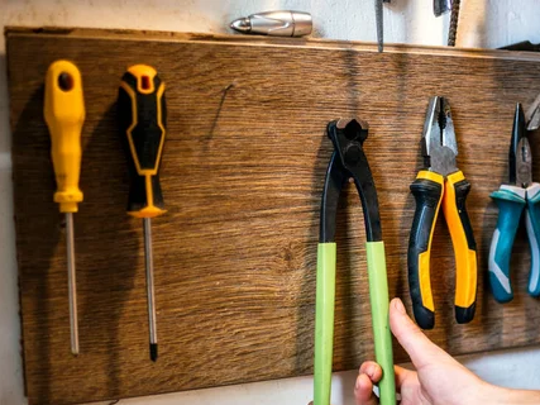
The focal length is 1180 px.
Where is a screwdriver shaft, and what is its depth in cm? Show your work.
Location: (72, 281)
Edge pixels: (68, 213), (75, 353)
Apparent span = sqrt((75 - 68)**2 + (353 - 213)**2) = 140 px
Real span ~ 10.5 cm
Distance = focal length * real span / apparent span = 1180 * 10.5 / 140 = 88.5 cm
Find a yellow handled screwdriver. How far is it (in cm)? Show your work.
Location: (144, 161)
Edge pixels: (139, 65), (154, 361)
Apparent span = sqrt((154 - 139)**2 + (361 - 65)**2) = 296 px
Real span ~ 21.9 cm
Distance = focal length * real span / apparent span = 1180 * 21.9 / 296 = 87.3 cm
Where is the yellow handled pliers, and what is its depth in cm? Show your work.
Location: (426, 215)
Edge pixels: (434, 324), (439, 96)
Apparent span = sqrt((439 - 434)**2 + (324 - 96)**2) = 228 px
Real span ~ 19.2 cm
Distance = focal length * real span / apparent span = 1180 * 19.2 / 228 = 99.4 cm
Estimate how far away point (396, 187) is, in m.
1.004
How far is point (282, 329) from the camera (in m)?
0.972
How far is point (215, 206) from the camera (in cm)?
94.0
